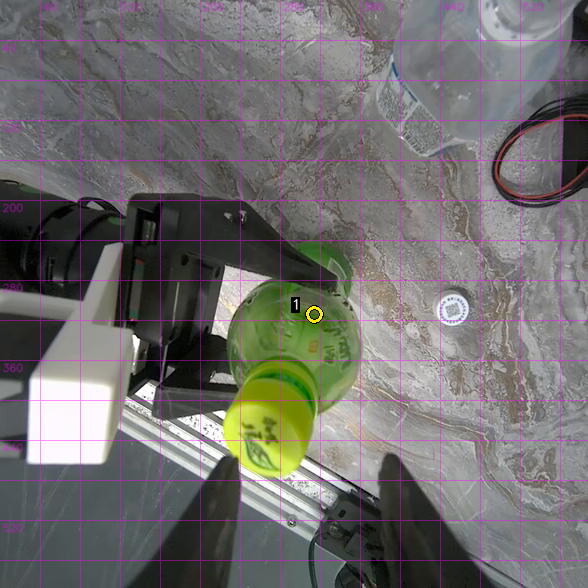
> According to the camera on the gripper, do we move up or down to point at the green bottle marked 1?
To face the green bottle marked 1 head-on, the arm should shift in its camera frame up.
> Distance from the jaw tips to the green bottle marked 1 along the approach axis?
Looking down the gripper's axis, the fingertips are behind the green bottle marked 1 by 3 inches.
